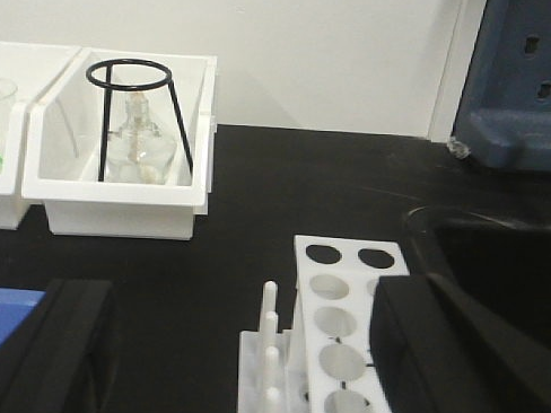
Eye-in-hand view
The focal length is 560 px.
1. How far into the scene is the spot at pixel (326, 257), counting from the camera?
~14.2 in.
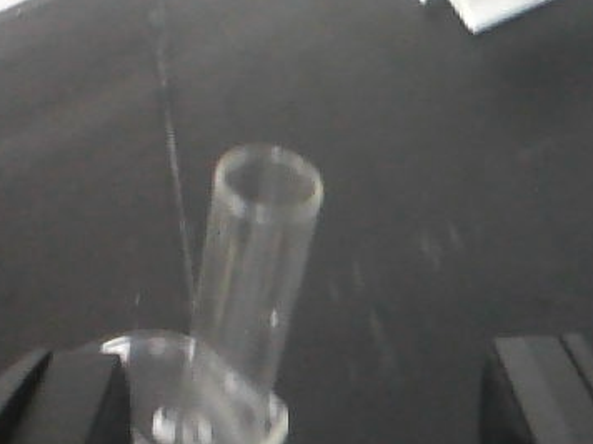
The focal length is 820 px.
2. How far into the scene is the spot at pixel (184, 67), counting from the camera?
~19.0 in.
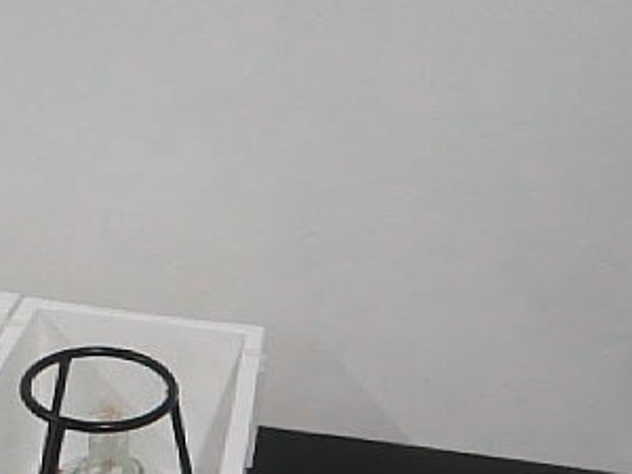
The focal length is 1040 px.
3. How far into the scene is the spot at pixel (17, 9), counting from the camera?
~25.8 in.
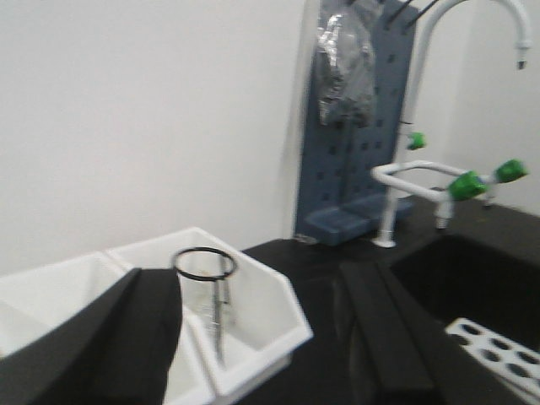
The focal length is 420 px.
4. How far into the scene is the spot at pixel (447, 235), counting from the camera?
~41.9 in.
